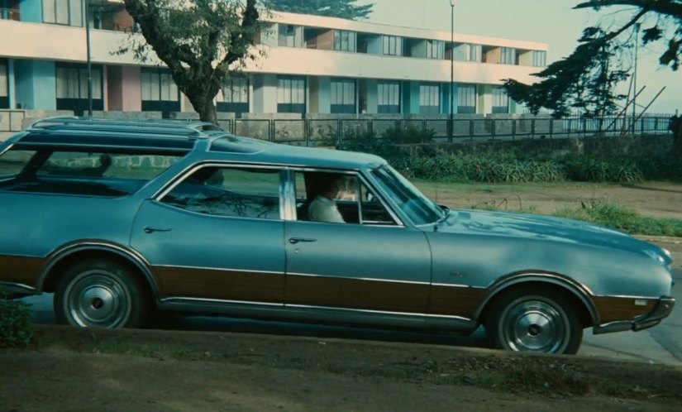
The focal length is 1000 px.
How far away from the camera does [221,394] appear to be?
17.9 ft

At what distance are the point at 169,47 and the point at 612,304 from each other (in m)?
20.5

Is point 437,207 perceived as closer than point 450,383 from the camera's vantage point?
No

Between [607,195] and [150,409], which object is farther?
[607,195]

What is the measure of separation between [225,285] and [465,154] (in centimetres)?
2522

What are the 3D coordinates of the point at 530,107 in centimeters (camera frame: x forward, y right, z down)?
(3419, 648, -335)

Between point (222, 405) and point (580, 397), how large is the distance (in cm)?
208

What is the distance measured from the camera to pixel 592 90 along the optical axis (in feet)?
113

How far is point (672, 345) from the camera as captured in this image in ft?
28.4

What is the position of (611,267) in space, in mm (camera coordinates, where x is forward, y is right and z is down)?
(7262, 1965, 448)

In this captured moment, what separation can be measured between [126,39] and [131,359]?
146ft

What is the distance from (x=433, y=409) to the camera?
532 cm

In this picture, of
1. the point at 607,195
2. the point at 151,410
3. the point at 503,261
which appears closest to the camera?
the point at 151,410

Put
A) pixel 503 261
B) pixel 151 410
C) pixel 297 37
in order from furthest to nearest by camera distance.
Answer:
pixel 297 37 > pixel 503 261 > pixel 151 410

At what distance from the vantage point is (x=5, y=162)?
8047 mm

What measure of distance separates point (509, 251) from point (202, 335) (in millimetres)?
2301

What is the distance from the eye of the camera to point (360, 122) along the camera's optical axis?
4566 cm

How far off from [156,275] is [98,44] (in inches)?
1732

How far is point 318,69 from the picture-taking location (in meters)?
63.7

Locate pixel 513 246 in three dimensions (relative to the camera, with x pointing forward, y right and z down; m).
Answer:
(7.29, 1.26, 0.29)

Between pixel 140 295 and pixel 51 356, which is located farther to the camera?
pixel 140 295

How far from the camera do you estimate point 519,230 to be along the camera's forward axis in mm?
7617

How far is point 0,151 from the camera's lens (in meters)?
7.91
